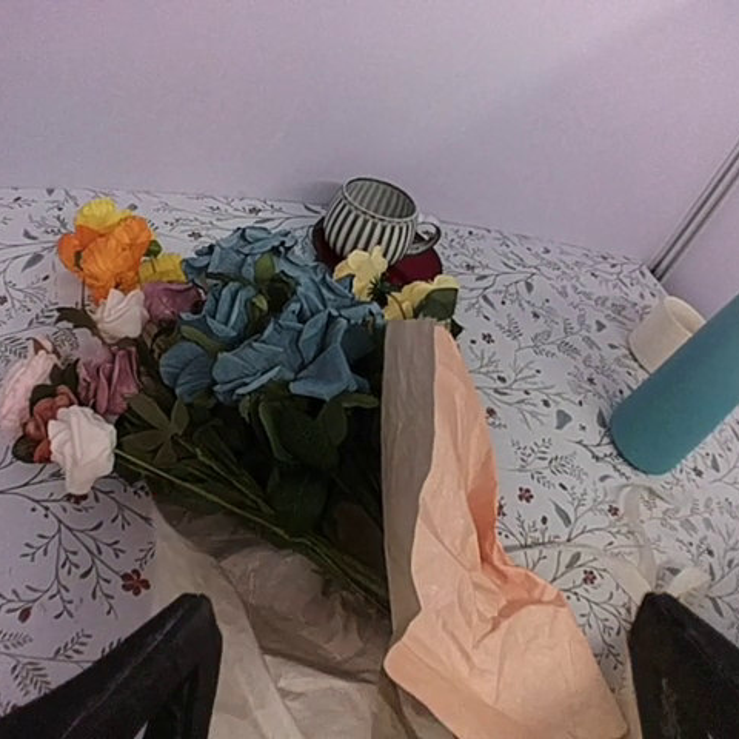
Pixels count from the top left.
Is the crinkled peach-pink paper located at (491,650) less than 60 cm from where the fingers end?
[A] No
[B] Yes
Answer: B
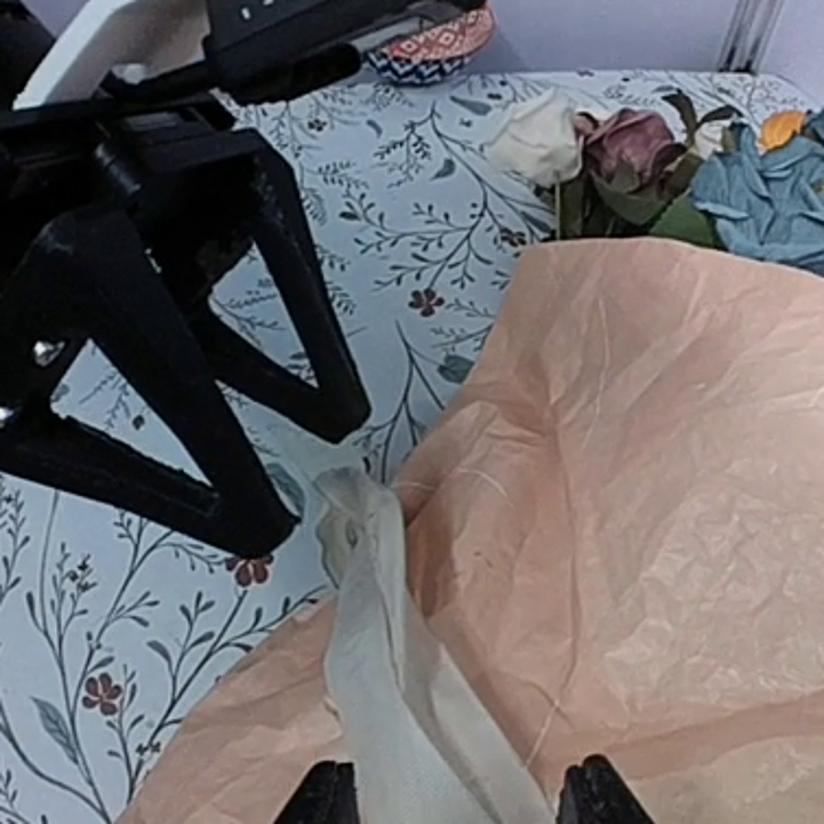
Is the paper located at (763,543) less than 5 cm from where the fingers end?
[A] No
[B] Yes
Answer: A
